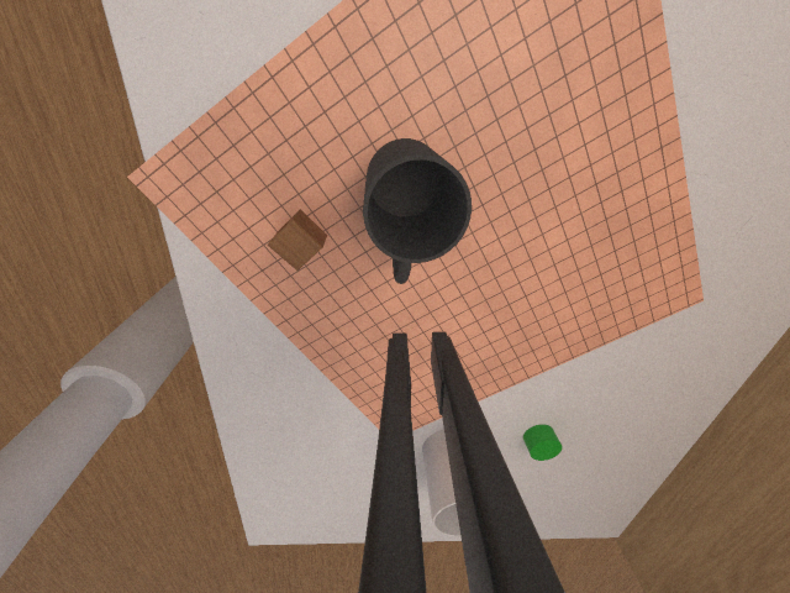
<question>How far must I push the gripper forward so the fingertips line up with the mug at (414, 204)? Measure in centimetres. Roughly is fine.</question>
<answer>approximately 22cm</answer>
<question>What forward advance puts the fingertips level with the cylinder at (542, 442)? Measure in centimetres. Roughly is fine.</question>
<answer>approximately 20cm</answer>
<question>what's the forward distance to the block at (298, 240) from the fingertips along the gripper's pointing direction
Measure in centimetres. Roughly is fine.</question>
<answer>approximately 18cm</answer>
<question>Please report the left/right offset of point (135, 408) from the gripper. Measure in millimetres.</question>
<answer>left by 326mm</answer>
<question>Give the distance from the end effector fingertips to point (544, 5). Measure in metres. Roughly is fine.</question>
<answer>approximately 0.29m</answer>
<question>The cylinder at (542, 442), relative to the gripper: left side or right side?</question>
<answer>right</answer>
